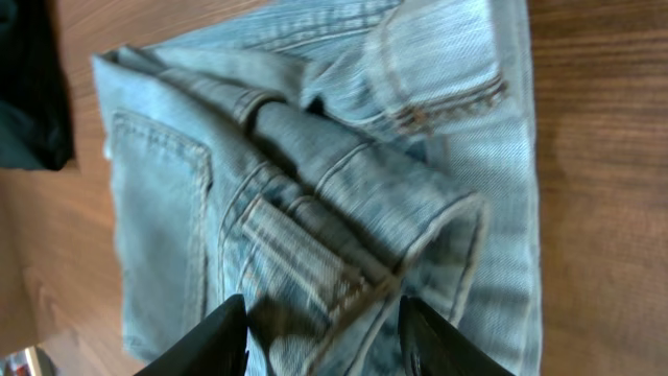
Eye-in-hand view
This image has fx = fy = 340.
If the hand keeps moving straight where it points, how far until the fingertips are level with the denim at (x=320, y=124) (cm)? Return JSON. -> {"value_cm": 5.7}
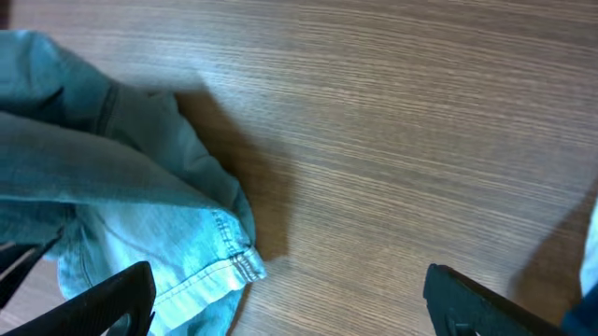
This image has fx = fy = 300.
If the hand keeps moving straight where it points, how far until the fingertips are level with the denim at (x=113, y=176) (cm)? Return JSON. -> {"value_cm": 10.9}
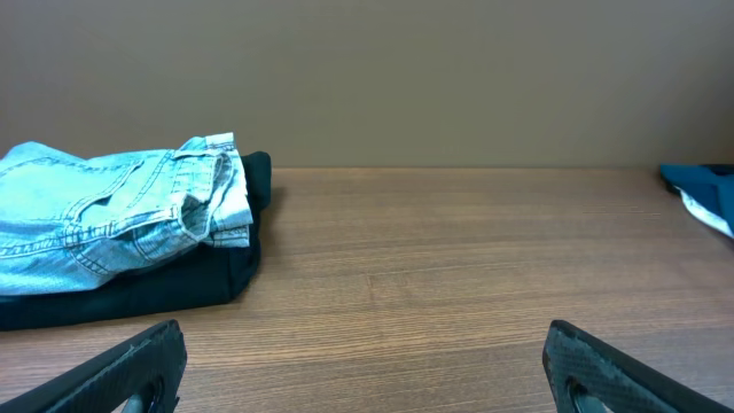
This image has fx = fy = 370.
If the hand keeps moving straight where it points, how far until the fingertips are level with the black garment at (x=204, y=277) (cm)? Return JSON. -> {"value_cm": 19.1}
